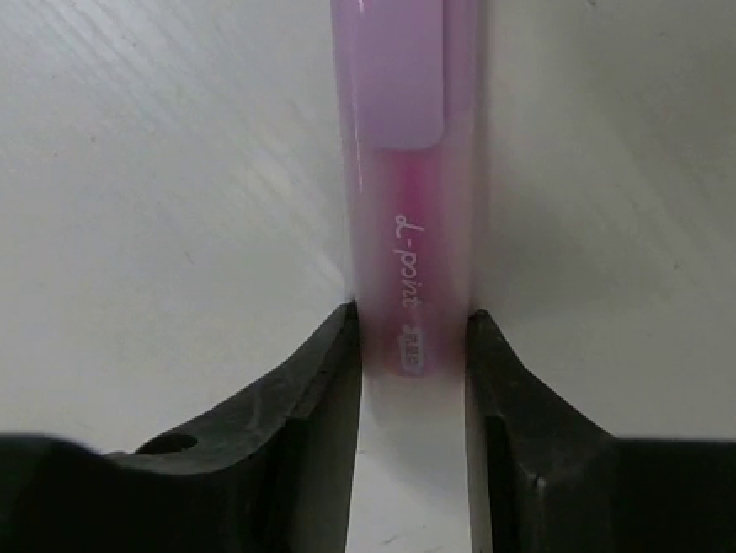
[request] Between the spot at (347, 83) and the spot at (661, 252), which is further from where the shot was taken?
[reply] spot at (661, 252)
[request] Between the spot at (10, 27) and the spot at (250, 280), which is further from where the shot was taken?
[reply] spot at (250, 280)
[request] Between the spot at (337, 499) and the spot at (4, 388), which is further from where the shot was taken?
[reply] spot at (4, 388)
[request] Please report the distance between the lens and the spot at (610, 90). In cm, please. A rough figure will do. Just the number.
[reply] 11
